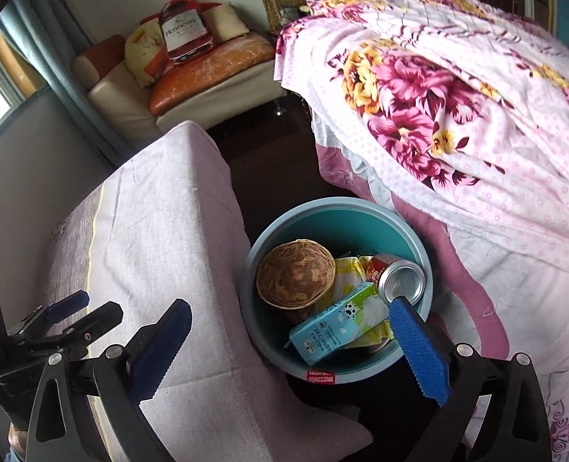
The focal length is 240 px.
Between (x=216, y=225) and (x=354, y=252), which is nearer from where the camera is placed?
(x=216, y=225)

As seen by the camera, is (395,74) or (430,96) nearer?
(430,96)

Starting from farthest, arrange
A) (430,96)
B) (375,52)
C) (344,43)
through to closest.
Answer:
(344,43) > (375,52) > (430,96)

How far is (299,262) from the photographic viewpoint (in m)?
0.34

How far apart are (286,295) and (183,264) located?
0.14 metres

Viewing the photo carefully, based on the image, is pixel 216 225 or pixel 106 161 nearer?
pixel 216 225

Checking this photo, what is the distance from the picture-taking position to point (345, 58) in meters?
0.32

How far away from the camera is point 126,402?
42 mm

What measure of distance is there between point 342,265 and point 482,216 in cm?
18.9

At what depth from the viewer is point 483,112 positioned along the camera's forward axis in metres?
0.17

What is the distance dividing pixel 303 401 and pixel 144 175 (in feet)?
1.59

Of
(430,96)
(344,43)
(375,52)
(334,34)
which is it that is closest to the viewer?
(430,96)

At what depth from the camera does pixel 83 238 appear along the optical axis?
0.39 meters

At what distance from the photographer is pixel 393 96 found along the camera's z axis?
0.797 feet

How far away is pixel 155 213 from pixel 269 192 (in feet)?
2.29

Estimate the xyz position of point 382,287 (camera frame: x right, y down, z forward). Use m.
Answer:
(0.103, 0.059, 0.237)

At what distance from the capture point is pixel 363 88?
29.4cm

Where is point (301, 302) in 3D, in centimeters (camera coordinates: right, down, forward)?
(2.1, 9.1, 30.0)

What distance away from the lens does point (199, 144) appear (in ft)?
1.46

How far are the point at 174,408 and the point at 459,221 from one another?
355mm

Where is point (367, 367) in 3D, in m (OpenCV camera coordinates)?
(0.088, 0.145, 0.217)

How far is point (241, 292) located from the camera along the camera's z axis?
11.59 inches

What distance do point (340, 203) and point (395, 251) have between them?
0.10 meters
